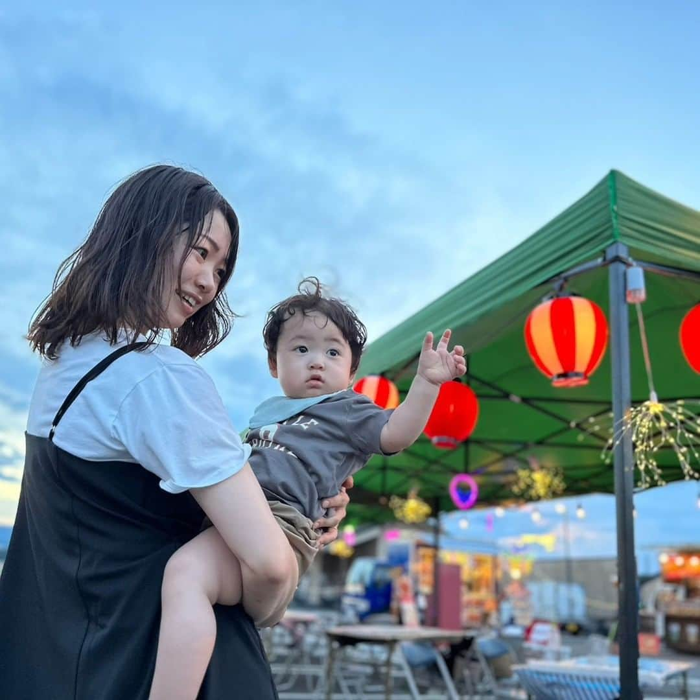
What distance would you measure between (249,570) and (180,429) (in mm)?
205

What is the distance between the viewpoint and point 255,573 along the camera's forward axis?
3.01ft

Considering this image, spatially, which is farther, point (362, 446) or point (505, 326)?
point (505, 326)

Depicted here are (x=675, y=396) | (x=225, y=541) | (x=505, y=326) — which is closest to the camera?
(x=225, y=541)

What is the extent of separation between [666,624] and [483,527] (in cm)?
556

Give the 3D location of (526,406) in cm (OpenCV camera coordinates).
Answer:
(166, 53, 666)

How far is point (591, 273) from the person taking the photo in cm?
412

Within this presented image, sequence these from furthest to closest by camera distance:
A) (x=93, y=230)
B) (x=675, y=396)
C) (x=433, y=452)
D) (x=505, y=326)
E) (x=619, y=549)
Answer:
(x=433, y=452)
(x=675, y=396)
(x=505, y=326)
(x=619, y=549)
(x=93, y=230)

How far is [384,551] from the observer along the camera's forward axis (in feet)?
88.9

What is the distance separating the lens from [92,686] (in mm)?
917

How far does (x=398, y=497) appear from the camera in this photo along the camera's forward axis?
35.7ft

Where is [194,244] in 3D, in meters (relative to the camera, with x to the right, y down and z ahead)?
(-0.25, -0.17, 1.13)

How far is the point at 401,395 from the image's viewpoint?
18.9 ft

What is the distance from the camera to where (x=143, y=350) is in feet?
3.29

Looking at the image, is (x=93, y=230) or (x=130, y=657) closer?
(x=130, y=657)

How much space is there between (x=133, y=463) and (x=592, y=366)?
308 centimetres

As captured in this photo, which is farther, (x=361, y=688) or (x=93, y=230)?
(x=361, y=688)

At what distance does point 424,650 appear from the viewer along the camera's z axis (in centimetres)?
612

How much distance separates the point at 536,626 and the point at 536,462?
2.58 meters

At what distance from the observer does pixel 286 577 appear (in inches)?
36.9

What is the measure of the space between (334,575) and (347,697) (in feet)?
91.8

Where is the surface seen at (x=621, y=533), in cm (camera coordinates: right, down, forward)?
(109, 74, 285)

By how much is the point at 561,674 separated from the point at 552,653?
18.2ft
